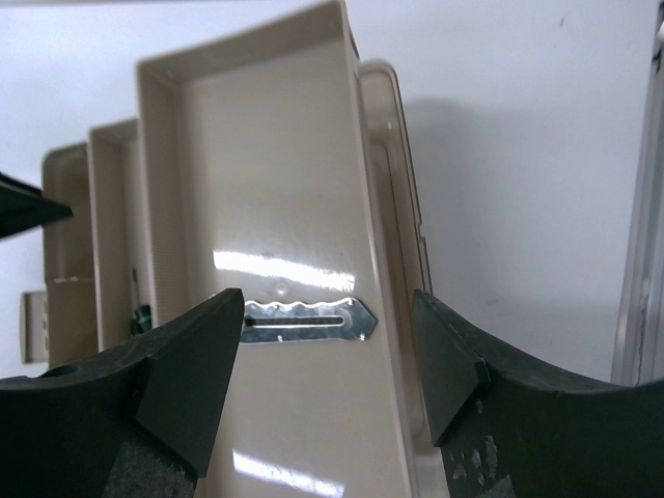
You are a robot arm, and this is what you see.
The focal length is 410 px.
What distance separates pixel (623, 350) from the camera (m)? 0.406 metres
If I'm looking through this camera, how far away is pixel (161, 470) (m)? 0.084 metres
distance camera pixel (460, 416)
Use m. 0.088 metres
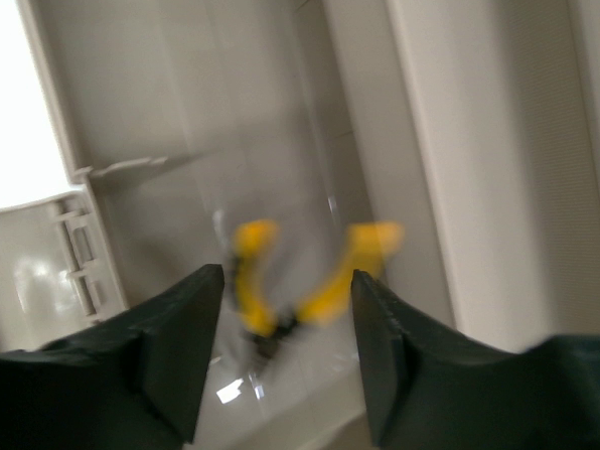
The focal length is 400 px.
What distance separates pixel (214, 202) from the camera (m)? 0.297 metres
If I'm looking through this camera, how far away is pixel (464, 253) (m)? 0.251 metres
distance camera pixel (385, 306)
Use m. 0.102 metres
